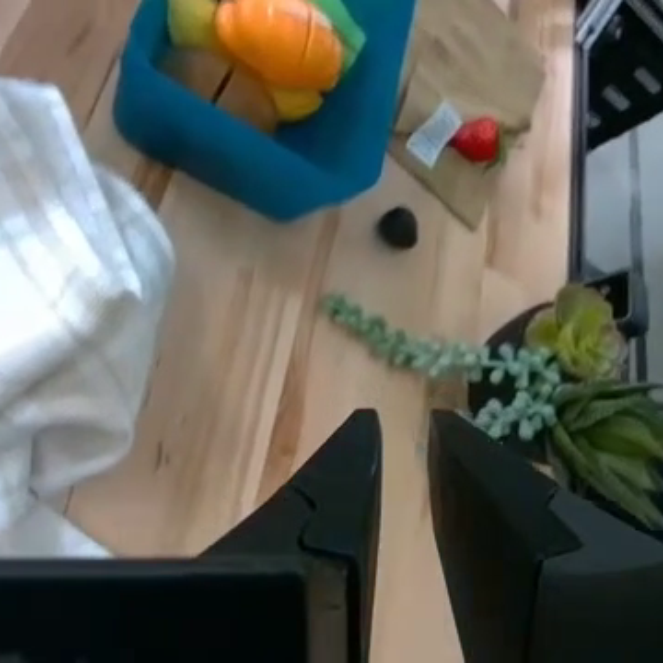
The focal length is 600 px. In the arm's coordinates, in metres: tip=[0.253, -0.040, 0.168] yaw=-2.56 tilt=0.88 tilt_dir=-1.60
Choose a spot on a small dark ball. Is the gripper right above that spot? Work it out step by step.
Small dark ball: pixel (398, 221)
Spot straight below the gripper: (132, 499)
Error right in the picture: about 0.135 m
Error up in the picture: about 0.171 m
Picture right, in the arm's axes = (cos(yaw), sin(yaw)) = (cos(-2.56), sin(-2.56)) = (-0.836, -0.549)
Picture up, in the arm's axes = (-sin(yaw), cos(yaw)) = (0.549, -0.836)
Move = error right * picture right + error up * picture up = 0.135 * (-0.836, -0.549) + 0.171 * (0.549, -0.836) = (-0.019, -0.217) m
Goal = tip + move = (0.253, -0.040) + (-0.019, -0.217) = (0.234, -0.257) m
Distance to move = sqrt((-0.019)^2 + (-0.217)^2) = 0.218 m
Lined up (within 0.02 m)? 0.218 >= 0.02, so no
